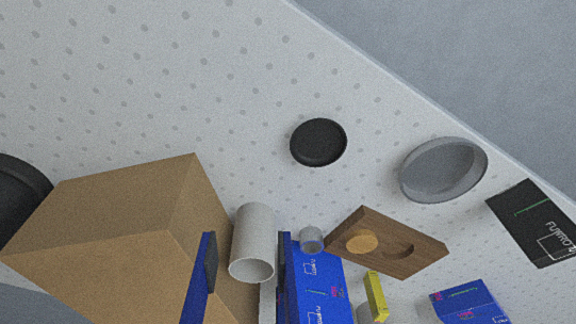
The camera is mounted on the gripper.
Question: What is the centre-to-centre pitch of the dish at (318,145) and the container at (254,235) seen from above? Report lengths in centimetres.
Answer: 13.1

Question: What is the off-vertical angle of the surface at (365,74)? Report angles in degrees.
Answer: 90

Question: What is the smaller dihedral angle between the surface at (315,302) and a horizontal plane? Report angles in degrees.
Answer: 90

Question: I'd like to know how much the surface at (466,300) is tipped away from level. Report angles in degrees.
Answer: 90

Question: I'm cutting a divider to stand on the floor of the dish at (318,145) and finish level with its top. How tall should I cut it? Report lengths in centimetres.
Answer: 0.7

